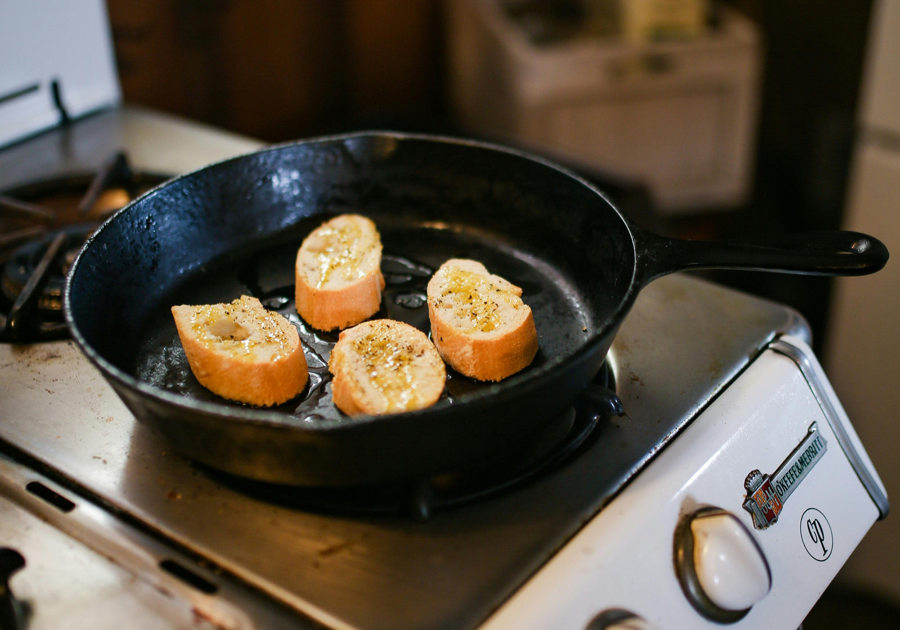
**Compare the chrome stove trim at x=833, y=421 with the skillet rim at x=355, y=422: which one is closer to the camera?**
The nearer one is the skillet rim.

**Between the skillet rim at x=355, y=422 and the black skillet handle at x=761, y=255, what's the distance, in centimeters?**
Somewhere around 21.0 centimeters.

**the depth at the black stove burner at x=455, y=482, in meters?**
0.516 meters.

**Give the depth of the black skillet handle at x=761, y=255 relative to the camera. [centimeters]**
Maybe 52.1 centimeters.

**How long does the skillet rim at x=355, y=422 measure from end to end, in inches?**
It comes to about 9.3 inches.

